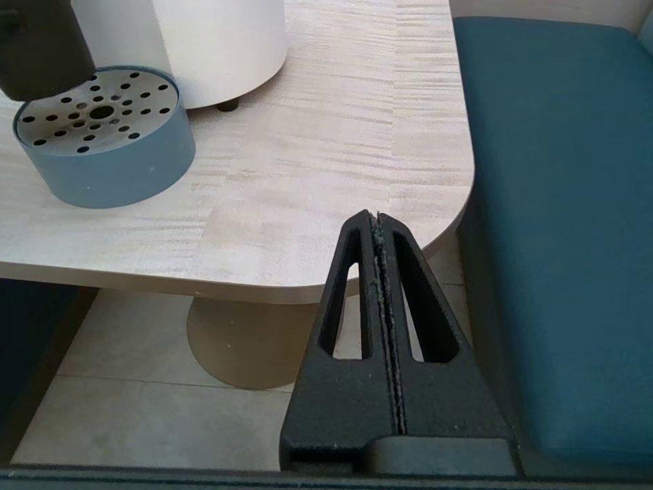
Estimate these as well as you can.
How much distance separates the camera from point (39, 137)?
0.318 meters.
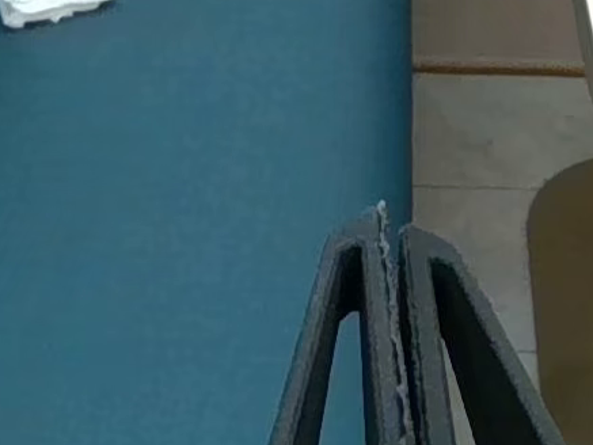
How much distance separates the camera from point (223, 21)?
1.013 meters.
